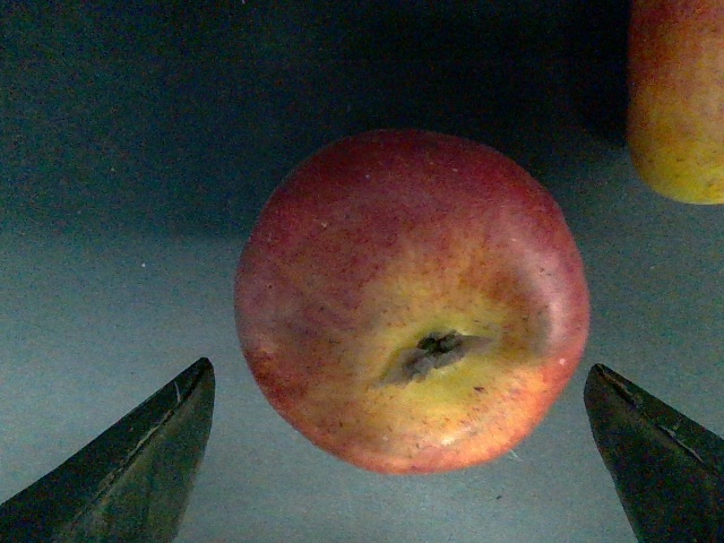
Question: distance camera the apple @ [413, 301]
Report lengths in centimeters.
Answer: Close to 7.6 centimeters.

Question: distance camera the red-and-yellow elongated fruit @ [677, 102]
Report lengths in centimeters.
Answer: Close to 10.2 centimeters.

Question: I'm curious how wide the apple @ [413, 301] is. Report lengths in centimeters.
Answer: Around 6.7 centimeters, I'd say.

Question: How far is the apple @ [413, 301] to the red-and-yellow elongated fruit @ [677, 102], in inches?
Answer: The distance is about 3.2 inches.

